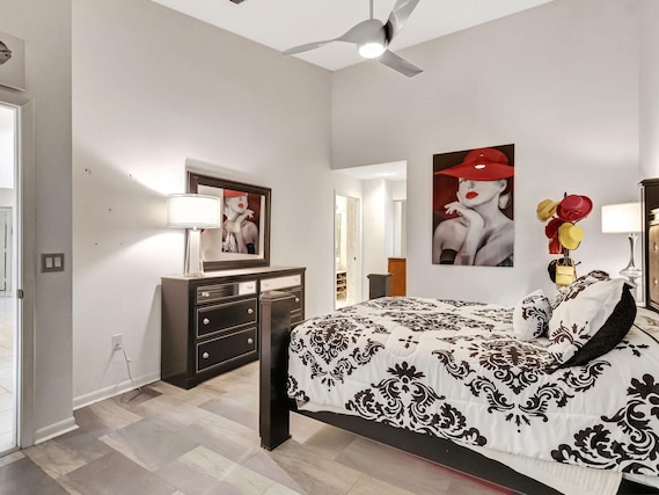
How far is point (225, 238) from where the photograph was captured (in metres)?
3.82

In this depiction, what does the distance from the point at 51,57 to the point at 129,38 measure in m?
0.96

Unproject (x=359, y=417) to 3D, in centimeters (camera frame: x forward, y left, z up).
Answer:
(195, -16, -91)

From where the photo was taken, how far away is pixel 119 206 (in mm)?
3024

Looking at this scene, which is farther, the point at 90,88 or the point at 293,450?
the point at 90,88

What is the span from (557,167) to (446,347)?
2915 millimetres

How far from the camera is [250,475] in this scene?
6.35 feet

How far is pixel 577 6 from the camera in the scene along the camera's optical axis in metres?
3.55

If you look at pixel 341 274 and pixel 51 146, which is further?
pixel 341 274

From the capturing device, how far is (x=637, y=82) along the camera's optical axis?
10.9 feet

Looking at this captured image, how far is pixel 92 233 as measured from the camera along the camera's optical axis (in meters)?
2.85

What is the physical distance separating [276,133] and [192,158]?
1304mm

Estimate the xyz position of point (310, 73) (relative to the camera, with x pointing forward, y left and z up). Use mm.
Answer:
(5028, 255, 2395)

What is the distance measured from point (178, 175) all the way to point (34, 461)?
7.68ft

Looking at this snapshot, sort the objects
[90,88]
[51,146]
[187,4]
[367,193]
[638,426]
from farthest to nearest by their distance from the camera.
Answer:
[367,193] > [187,4] > [90,88] > [51,146] > [638,426]

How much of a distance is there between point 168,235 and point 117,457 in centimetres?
184

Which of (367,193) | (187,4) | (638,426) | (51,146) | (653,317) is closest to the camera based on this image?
(638,426)

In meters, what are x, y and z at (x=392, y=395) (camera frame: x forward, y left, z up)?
(1.80, -0.31, -0.73)

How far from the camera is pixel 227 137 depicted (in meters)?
3.91

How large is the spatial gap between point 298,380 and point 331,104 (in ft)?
14.2

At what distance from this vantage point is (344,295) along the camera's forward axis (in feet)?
23.2

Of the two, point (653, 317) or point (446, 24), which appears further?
point (446, 24)

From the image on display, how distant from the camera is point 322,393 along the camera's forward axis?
6.63ft
